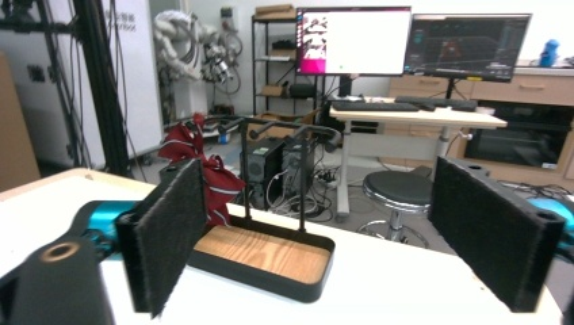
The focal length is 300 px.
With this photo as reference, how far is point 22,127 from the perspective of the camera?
1644 mm

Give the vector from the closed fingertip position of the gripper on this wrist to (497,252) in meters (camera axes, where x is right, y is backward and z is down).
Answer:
(0.044, 0.040, 0.016)

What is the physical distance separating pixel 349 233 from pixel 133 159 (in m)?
2.350

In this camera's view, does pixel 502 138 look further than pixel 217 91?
No

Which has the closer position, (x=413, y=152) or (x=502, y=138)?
(x=413, y=152)

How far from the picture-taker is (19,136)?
1.635 m

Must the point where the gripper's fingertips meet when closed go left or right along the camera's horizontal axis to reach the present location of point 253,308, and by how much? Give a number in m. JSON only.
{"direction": "left", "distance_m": 0.047}

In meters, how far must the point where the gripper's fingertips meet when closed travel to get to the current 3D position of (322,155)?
2.641

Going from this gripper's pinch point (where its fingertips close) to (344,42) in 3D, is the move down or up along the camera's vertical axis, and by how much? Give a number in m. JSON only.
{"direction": "up", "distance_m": 0.690}

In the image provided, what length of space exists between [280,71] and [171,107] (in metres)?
1.317

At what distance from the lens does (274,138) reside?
2.046 metres

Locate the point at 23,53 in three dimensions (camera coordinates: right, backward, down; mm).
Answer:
(-1689, -1880, -698)

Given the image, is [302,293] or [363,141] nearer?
[302,293]

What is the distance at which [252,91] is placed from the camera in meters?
3.577

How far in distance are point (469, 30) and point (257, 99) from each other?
8.011 ft

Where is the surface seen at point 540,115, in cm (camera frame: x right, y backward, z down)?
(188.5, -216.6, -34.3)

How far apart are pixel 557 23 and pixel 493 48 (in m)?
1.293

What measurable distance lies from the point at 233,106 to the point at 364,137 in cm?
223.3

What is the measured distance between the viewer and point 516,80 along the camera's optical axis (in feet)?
7.012

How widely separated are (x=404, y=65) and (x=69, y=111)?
5.580 feet

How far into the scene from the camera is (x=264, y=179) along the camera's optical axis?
176.2 centimetres

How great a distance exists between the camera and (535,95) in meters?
2.122

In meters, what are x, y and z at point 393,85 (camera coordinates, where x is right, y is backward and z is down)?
(0.883, -2.432, -0.630)

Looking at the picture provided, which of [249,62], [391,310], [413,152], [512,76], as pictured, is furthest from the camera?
[249,62]

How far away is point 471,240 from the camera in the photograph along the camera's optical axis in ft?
0.268

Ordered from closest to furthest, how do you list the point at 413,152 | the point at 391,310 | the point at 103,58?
the point at 391,310 < the point at 103,58 < the point at 413,152

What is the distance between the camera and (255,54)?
11.334 ft
